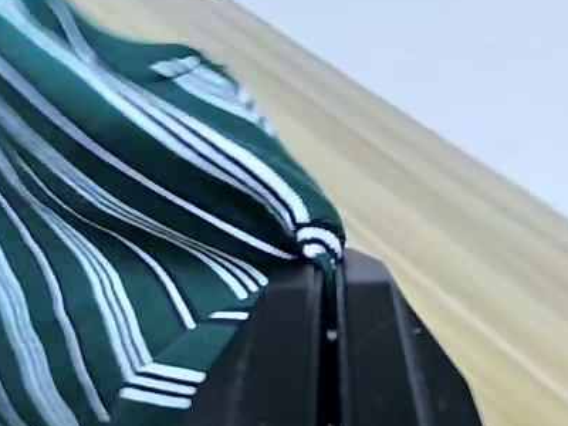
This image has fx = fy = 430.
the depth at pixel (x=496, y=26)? Depth: 588 millimeters.
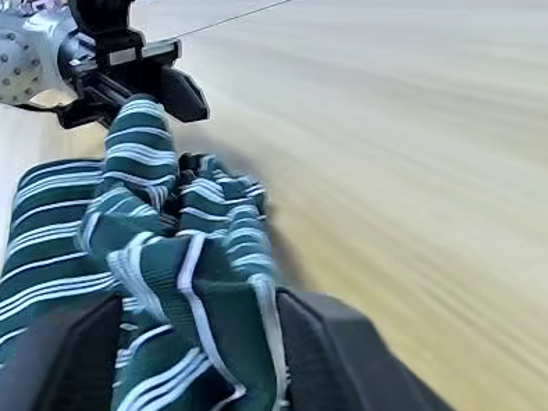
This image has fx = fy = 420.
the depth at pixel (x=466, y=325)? Depth: 168 millimeters.
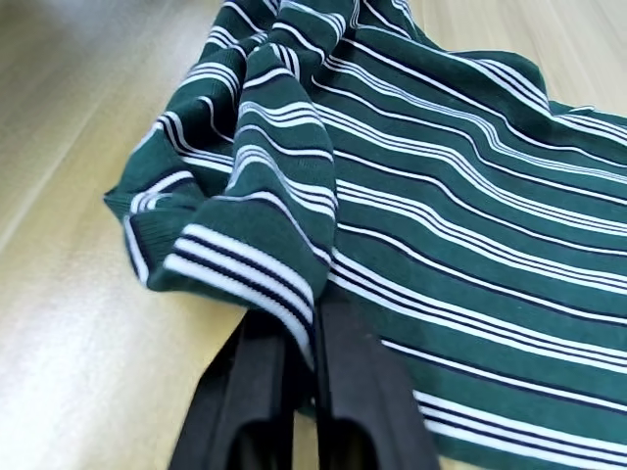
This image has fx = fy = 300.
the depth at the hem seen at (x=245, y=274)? Depth: 65 millimeters.
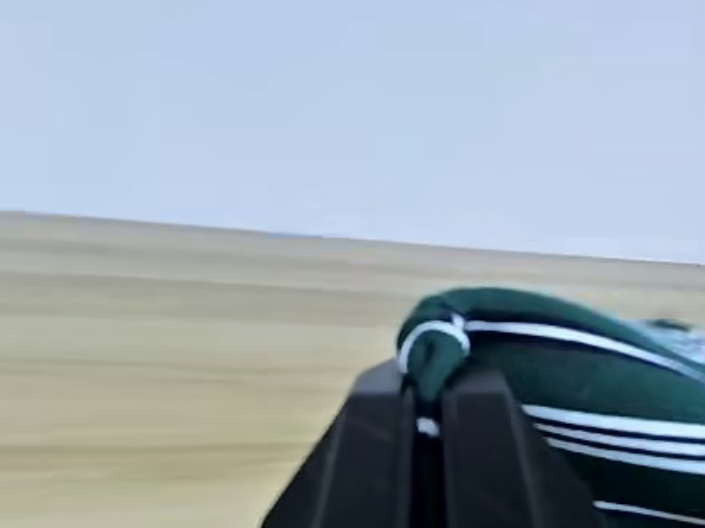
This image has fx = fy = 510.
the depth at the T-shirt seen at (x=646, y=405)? Depth: 96 millimeters.
